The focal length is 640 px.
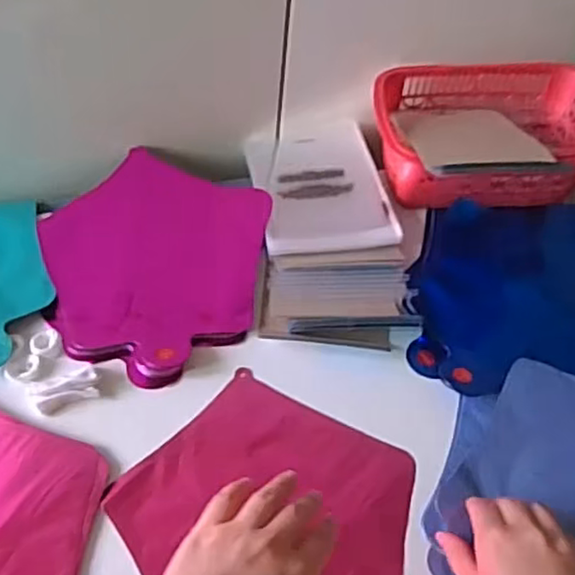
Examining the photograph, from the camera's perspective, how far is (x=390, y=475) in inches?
20.01

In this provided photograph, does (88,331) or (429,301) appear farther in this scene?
(429,301)

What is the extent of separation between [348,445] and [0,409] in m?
0.294

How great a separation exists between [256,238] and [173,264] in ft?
0.278

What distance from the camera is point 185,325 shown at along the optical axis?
0.575 meters

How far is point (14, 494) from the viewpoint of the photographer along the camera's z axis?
0.457 metres

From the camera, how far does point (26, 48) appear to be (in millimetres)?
727

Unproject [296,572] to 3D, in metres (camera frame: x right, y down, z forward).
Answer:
(0.004, 0.154, 0.325)

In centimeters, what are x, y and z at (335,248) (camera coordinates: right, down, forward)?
(4.1, -3.2, 64.0)

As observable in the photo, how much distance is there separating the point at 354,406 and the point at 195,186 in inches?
11.60

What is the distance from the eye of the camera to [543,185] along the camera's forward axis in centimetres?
67.2

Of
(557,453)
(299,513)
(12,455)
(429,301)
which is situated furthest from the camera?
(429,301)

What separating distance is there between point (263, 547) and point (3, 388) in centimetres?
30.2

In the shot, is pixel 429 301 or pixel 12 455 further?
pixel 429 301

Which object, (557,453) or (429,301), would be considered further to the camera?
(429,301)

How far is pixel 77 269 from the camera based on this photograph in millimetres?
604

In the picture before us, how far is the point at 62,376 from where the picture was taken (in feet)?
1.723

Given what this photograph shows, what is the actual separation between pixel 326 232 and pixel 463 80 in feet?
0.753

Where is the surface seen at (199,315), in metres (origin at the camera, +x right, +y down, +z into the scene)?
(-0.083, 0.029, 0.583)

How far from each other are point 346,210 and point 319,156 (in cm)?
9.2

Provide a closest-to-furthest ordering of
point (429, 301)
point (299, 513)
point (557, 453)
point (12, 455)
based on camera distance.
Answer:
point (299, 513)
point (12, 455)
point (557, 453)
point (429, 301)

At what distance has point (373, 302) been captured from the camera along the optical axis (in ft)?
1.984

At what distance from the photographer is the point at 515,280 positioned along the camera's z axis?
0.664 meters
